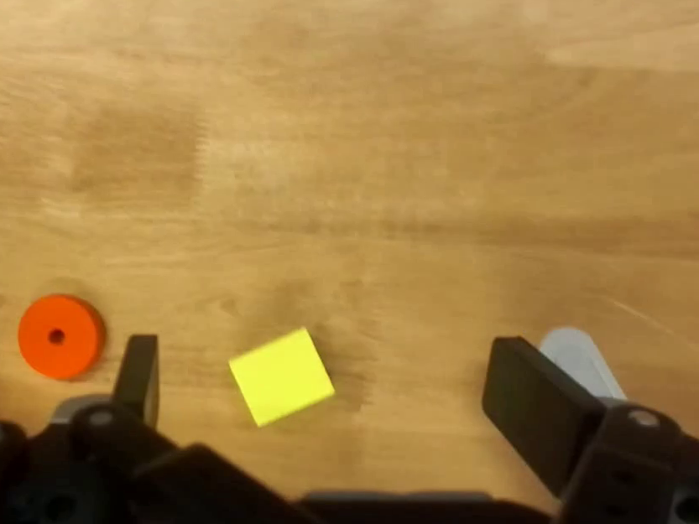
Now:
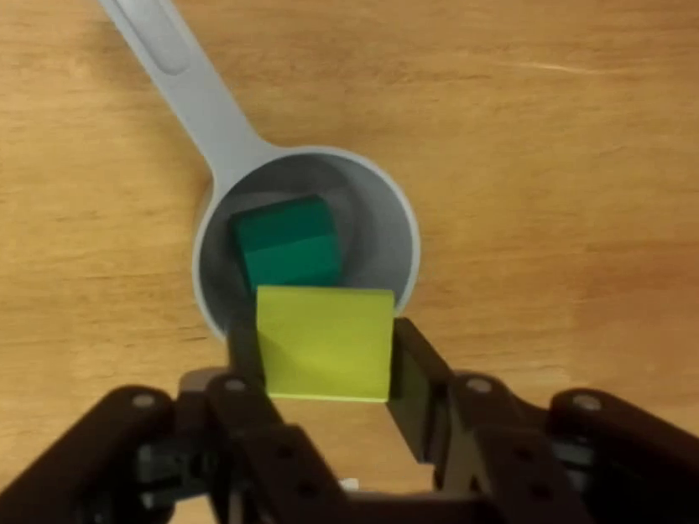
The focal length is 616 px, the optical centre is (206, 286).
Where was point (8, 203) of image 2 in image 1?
hidden
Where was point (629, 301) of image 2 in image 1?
out of view
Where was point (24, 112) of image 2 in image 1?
[395, 431]
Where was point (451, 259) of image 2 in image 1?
out of view
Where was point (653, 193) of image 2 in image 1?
out of view
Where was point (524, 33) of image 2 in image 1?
out of view
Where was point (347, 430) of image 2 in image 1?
out of view
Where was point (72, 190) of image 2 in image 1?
hidden
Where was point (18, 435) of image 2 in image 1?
out of view
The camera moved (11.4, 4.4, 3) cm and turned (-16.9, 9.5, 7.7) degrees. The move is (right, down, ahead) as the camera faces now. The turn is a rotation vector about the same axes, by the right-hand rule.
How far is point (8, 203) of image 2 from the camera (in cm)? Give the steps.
In image 1: hidden, so can't triangulate
Estimated depth ≈ 26.6 cm
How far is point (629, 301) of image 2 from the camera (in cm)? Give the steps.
In image 1: out of view, so can't triangulate
Estimated depth ≈ 31.5 cm
